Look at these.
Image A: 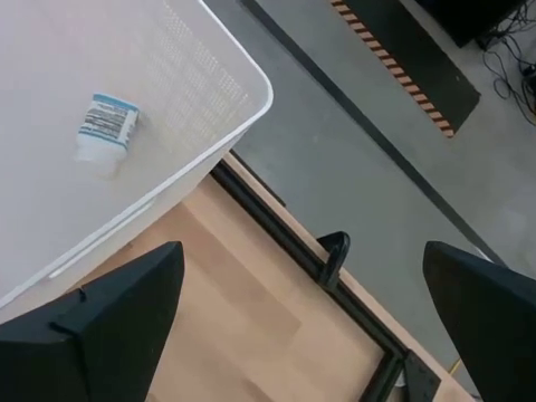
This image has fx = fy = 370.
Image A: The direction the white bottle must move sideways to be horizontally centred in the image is right.
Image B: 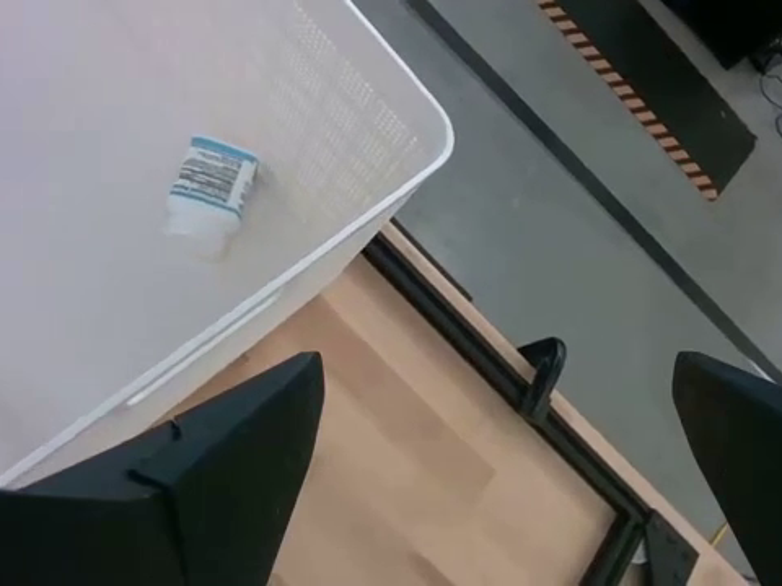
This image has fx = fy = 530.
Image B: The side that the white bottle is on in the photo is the left.
